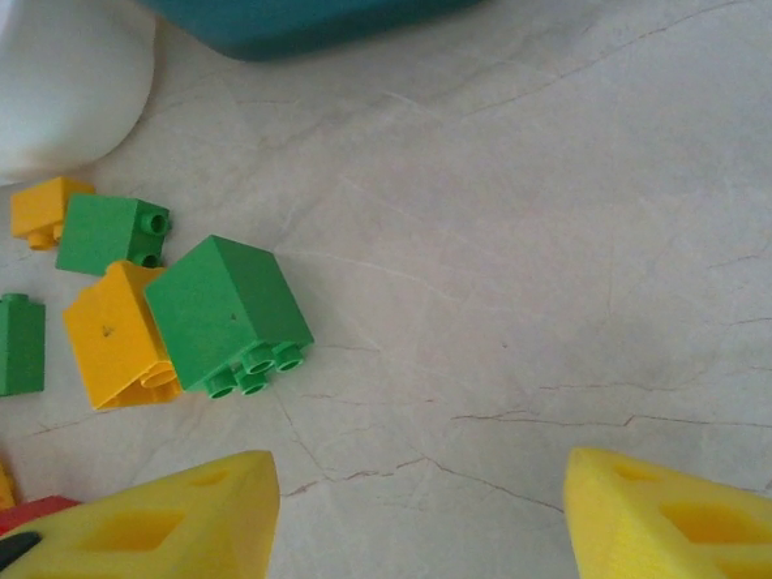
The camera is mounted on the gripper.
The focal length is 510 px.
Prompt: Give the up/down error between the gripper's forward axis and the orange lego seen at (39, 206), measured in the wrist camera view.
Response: Target offset 7 mm up.

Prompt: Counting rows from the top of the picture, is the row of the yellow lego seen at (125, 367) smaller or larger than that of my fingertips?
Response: The row number is smaller for the yellow lego seen at (125, 367).

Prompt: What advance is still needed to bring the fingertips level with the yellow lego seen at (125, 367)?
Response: It's 66 mm.

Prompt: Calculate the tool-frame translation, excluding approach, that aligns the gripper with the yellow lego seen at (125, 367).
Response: Shift 93 mm to the left and 24 mm down.

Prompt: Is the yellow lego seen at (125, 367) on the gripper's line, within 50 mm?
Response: No.

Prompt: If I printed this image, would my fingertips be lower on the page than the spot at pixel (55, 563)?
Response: No.

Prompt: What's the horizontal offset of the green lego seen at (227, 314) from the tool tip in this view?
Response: 56 mm to the left.

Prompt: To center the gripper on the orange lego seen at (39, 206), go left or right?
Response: Should be left.

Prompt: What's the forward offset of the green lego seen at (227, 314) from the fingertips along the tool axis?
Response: 64 mm ahead.

